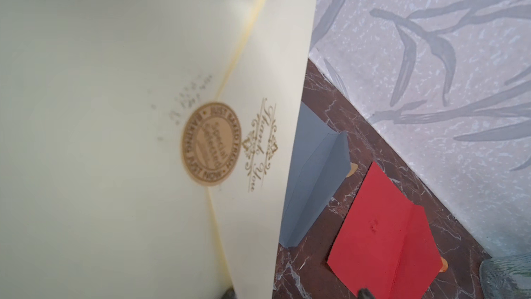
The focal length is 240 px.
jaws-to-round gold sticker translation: 0.026 meters to the left; 0.067 meters up; 0.004 meters forward.
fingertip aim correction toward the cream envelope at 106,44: 0.041 meters to the left; 0.087 meters up.
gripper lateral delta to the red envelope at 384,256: 0.134 meters to the right.
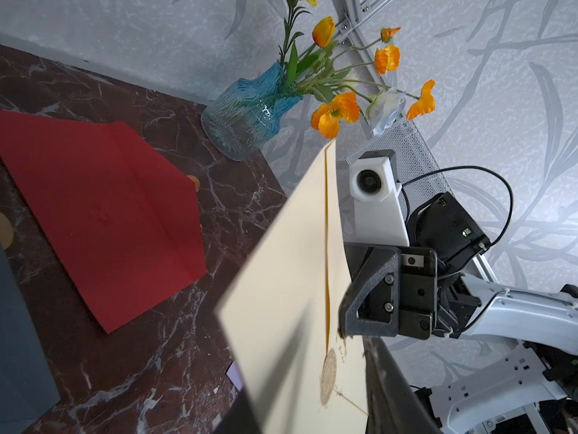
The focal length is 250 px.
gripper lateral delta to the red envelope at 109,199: 0.245 meters to the left.
